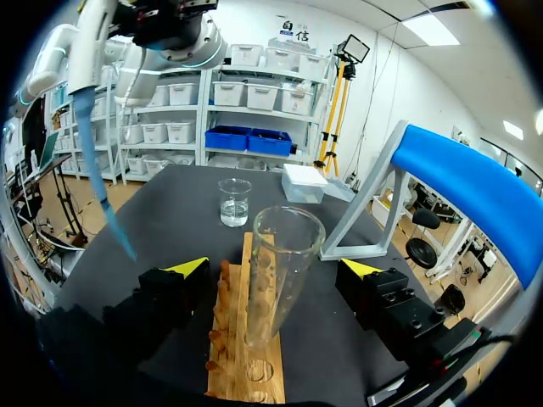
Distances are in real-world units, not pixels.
(1) What distance separates the point at x=153, y=203 from the point at x=169, y=92?
Solution: 1759 mm
(2) Which is the far one, the point at x=260, y=345 or the point at x=328, y=92?
Solution: The point at x=328, y=92
(3) What distance is the point at x=153, y=203 from the camera at?
Solution: 373 mm
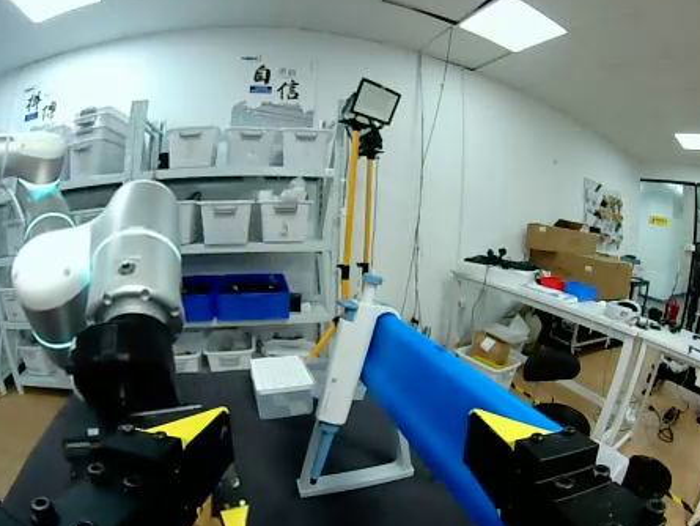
(4) What distance separates the blue stand located at x=433, y=402 from the point at x=225, y=347?
Solution: 2074 mm
(5) Which is the far one, the white box located at x=280, y=386 or the blue stand located at x=433, y=402?
Solution: The white box
(6) What distance is the point at x=584, y=88 from the camera at?
Solution: 2353 mm
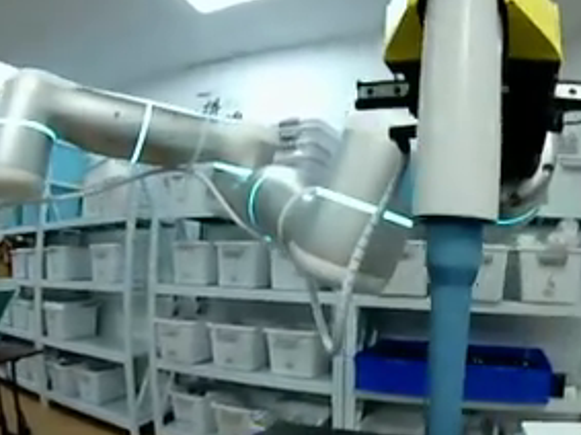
(7) What distance separates the point at x=376, y=312 from the point at x=183, y=329?
Solution: 1068 mm
(8) Which is the far one, the point at x=311, y=353 or the point at x=567, y=429?
Solution: The point at x=311, y=353
(9) What distance is the point at x=376, y=312 from the camera at?
Solution: 2316 mm
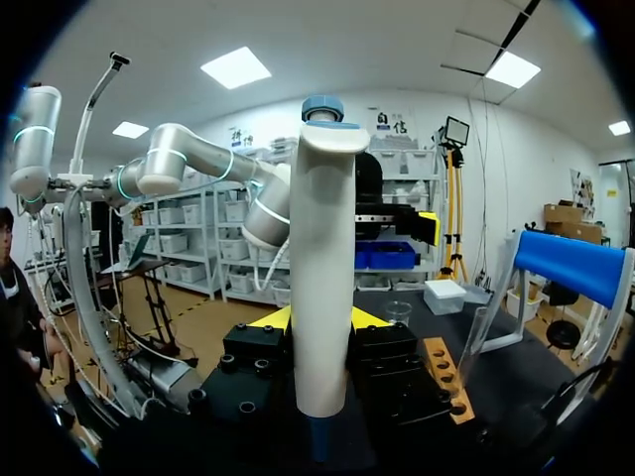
(10) What distance separates the point at x=446, y=126 from the point at x=225, y=241?
Solution: 2435 mm
(11) What distance is the point at x=225, y=241 from the camera at?
Solution: 2157 mm
